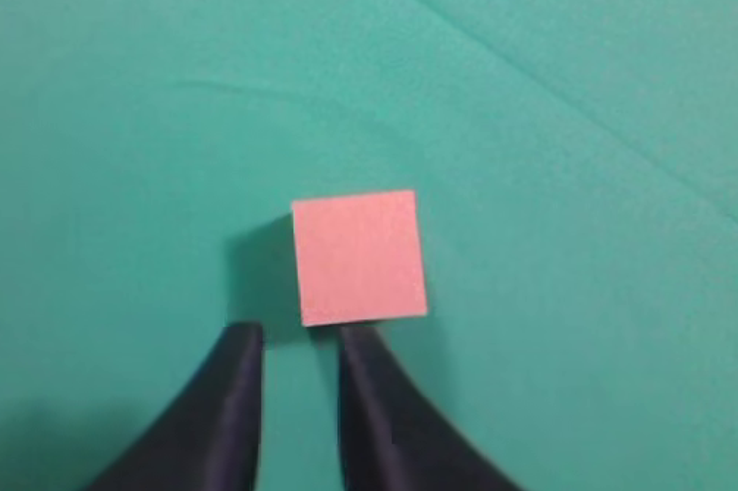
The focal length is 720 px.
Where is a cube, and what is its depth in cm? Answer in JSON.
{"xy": [358, 245], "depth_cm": 17.5}
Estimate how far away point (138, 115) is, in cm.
22.7
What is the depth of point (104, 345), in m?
0.216
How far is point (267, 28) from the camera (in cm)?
23.1
